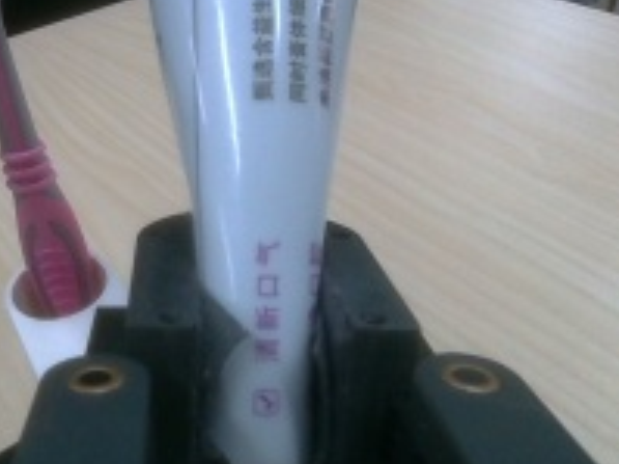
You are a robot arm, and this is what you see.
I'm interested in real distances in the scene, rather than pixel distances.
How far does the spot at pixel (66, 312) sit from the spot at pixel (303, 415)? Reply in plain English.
Around 6.1cm, point to point.
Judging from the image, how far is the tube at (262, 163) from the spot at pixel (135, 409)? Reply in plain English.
roughly 3.5cm
